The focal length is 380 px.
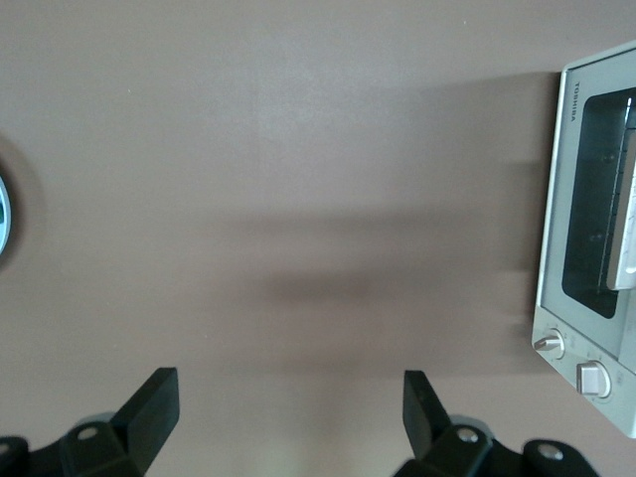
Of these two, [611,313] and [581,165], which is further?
[581,165]

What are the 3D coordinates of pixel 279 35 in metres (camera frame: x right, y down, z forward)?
(-0.052, -0.247, 0.460)

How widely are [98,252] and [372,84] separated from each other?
425mm

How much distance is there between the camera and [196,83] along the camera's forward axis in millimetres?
471

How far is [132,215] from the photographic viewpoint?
50.8cm

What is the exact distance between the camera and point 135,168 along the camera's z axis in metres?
0.494

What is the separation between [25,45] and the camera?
18.08 inches

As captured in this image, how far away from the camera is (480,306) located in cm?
54.3

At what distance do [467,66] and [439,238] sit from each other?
220 millimetres

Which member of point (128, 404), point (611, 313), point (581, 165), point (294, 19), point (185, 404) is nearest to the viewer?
point (128, 404)

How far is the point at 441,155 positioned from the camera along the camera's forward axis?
1.621ft

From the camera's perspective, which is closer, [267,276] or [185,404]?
[267,276]

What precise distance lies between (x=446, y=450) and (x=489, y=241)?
1.565 ft

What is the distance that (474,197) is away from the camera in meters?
0.507

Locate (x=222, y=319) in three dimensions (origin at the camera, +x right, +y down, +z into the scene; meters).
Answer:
(-0.143, 0.114, 0.543)

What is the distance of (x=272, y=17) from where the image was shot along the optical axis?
456mm

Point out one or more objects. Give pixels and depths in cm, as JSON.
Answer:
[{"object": "oven door", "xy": [594, 233], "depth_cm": 41.2}]

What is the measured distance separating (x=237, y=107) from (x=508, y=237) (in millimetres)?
397
